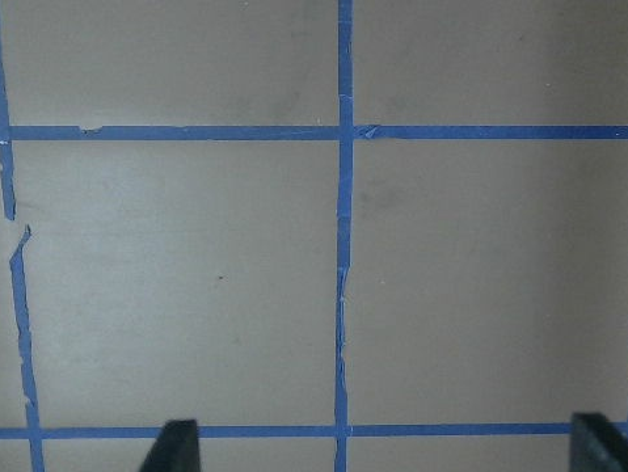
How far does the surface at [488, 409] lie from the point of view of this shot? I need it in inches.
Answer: 19.2 inches.
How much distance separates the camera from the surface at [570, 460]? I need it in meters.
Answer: 0.147 meters.
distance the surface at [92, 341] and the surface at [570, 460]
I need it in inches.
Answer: 15.9 inches.
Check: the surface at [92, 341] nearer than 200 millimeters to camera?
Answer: No.
